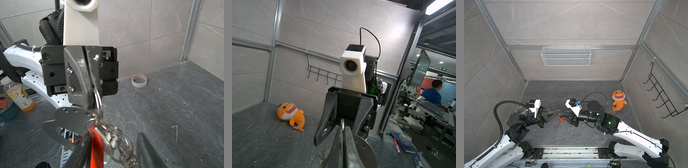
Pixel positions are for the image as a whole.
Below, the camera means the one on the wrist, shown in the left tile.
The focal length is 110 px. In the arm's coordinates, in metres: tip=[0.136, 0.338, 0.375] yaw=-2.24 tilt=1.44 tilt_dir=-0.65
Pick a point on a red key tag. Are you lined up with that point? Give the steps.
Red key tag: at (97, 147)
Going straight down, the gripper lands at: (113, 137)
Offset right in the image ~ -0.012 m
Offset up in the image ~ -0.007 m
Image right, in the arm's axes = (cos(yaw), sin(yaw)) = (cos(-2.24), sin(-2.24)) = (-0.620, -0.784)
Image up, in the arm's axes = (-sin(yaw), cos(yaw)) = (0.784, -0.620)
Move = offset right * image right + offset up * image up = -0.012 * (-0.620, -0.784) + (-0.007) * (0.784, -0.620) = (0.002, 0.014) m
New position = tip + move = (0.136, 0.338) + (0.002, 0.014) = (0.138, 0.352) m
Length of the move = sqrt(0.002**2 + 0.014**2) = 0.014 m
Lined up (within 0.02 m)? 0.014 < 0.02, so yes
